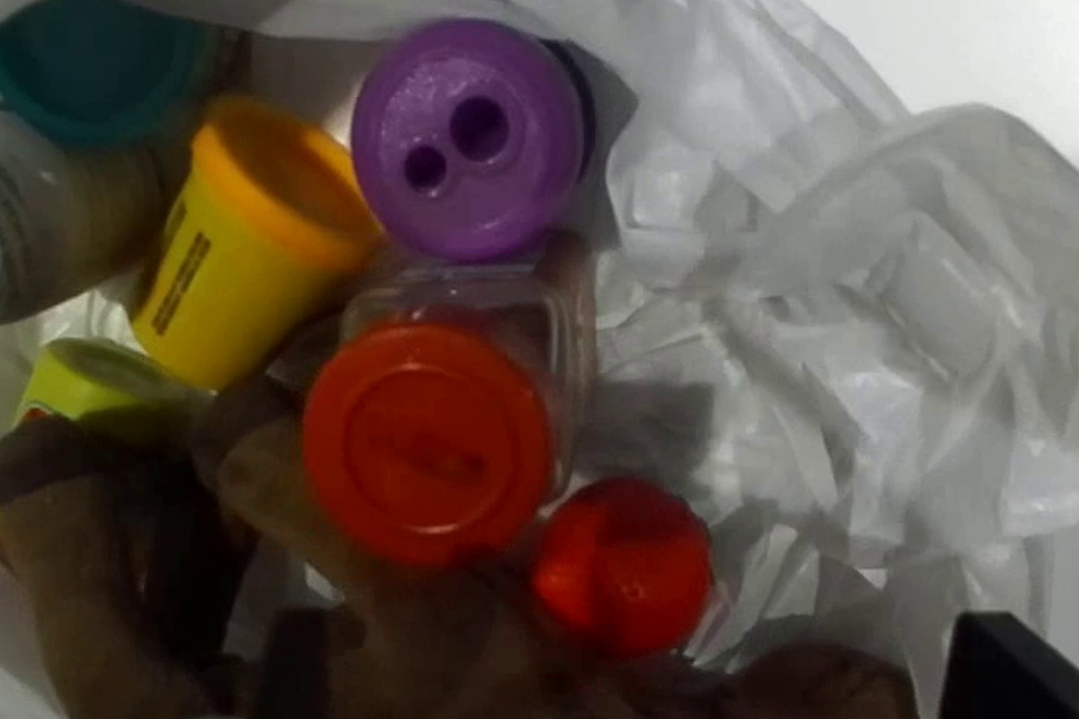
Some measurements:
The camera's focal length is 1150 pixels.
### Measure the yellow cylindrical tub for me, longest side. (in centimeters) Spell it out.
Seven centimetres.

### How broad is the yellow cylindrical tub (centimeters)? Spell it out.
Four centimetres.

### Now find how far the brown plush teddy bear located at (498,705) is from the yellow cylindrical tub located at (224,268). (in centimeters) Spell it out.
Eleven centimetres.

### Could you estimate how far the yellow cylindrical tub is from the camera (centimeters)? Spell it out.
Twenty-six centimetres.

